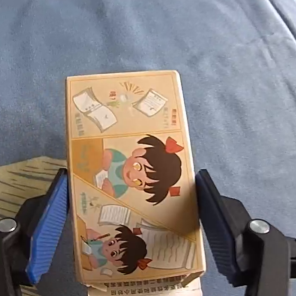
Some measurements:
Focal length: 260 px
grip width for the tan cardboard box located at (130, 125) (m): 0.052
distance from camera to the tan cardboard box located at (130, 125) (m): 0.113
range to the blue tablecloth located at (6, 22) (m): 0.189
